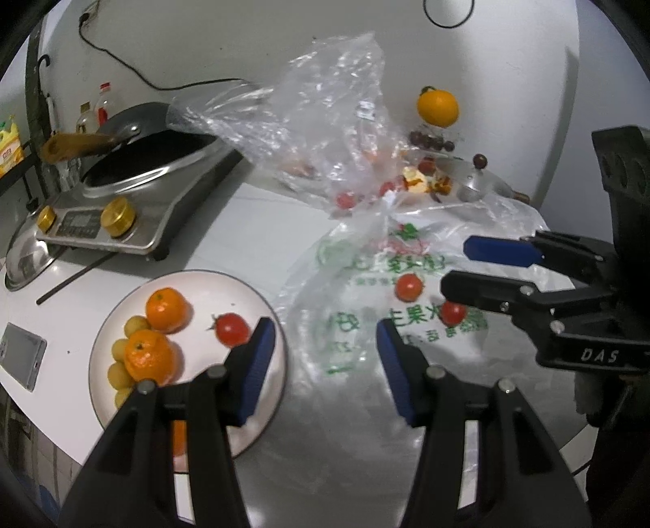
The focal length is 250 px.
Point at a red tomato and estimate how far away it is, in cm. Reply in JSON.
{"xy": [409, 286], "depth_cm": 23.5}
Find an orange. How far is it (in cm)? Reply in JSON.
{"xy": [150, 354], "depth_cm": 13.6}
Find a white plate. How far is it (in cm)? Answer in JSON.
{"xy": [211, 292], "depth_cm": 21.6}
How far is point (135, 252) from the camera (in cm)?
19.2
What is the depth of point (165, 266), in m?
0.260
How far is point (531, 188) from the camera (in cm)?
64.7
